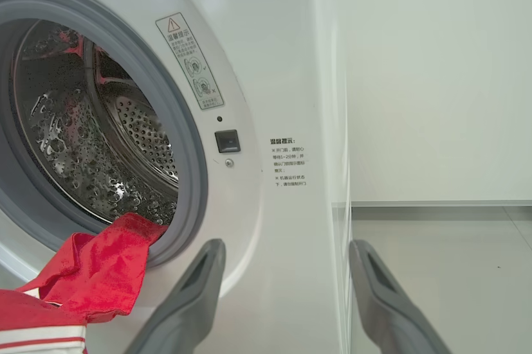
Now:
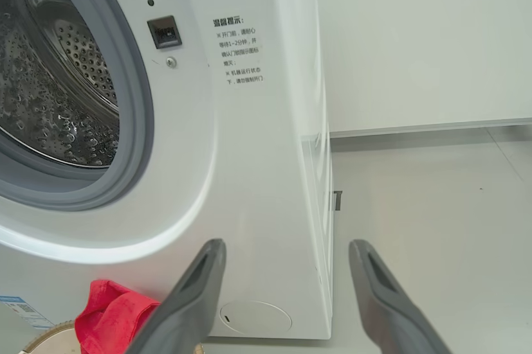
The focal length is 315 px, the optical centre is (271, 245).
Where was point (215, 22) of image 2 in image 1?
[272, 141]
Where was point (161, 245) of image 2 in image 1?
hidden
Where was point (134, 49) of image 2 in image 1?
[199, 148]
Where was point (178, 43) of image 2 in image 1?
[237, 150]
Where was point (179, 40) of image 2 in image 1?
[239, 147]
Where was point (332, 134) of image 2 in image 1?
[355, 204]
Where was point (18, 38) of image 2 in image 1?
[83, 109]
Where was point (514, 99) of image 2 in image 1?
[529, 182]
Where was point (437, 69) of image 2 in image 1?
[454, 152]
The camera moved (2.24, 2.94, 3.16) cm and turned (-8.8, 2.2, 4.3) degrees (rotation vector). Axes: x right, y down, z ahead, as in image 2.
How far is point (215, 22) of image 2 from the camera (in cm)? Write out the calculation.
In image 1: (272, 141)
Lens distortion: small
Corrected for the turn = (272, 141) rotated by (8.8, -2.2, -4.3) degrees = (249, 85)
Shift in y = 85 - 22 = 63 px
Pixels from centre = 85 - 245 = -160 px
Depth = (focal length * move down - pixels from centre * move ahead) / shift = (315 * 2.94 - (-160) * 3.16) / 63 = (926.1 - (-505.6)) / 63 = 1431.7 / 63 = 22.7 cm
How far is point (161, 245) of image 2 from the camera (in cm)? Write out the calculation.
In image 1: hidden, so can't triangulate
Depth ≈ 39.8 cm
